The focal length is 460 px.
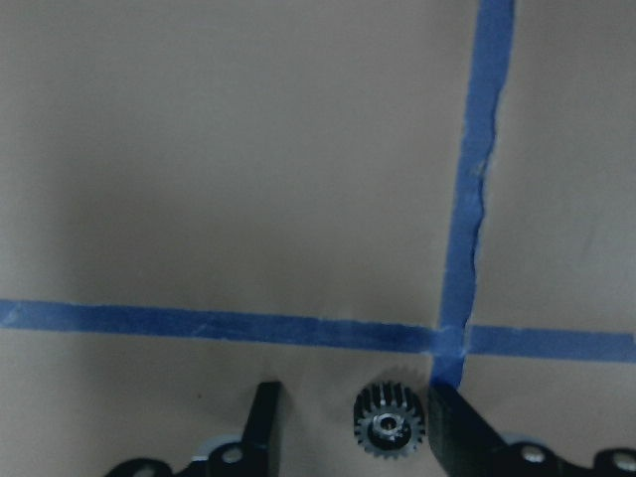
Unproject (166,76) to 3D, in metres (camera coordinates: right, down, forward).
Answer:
(-0.042, -0.045, 0.127)

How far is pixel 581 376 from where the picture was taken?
14.6 centimetres

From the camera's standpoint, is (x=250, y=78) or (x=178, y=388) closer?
(x=250, y=78)

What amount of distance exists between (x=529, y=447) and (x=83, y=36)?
155mm

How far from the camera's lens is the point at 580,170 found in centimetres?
12.9

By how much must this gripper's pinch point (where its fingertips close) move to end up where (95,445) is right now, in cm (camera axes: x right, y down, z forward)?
(-9.1, 1.4, 0.0)

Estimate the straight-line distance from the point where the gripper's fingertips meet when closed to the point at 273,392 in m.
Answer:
0.032

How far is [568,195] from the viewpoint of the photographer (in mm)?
131

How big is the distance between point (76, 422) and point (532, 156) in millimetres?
170

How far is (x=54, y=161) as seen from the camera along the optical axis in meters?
0.134

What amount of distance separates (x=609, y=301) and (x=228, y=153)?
0.122 meters

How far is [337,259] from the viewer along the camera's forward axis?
0.139 metres

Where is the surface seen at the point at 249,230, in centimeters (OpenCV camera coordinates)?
(-2.1, -0.3, 13.7)

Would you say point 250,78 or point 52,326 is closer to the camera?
point 250,78

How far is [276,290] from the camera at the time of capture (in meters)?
0.142

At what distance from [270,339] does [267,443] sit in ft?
0.104

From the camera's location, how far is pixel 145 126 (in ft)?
0.428

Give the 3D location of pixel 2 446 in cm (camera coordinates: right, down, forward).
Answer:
(-11.3, 7.3, 16.2)

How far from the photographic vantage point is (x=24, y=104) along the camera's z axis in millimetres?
130

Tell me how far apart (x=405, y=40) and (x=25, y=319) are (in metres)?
0.144

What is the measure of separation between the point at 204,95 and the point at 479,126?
0.250 ft

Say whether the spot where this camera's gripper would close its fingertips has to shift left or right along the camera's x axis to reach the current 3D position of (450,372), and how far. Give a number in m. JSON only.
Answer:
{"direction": "right", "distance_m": 0.029}

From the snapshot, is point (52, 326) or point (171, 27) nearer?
point (171, 27)

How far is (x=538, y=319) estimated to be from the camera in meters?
0.141
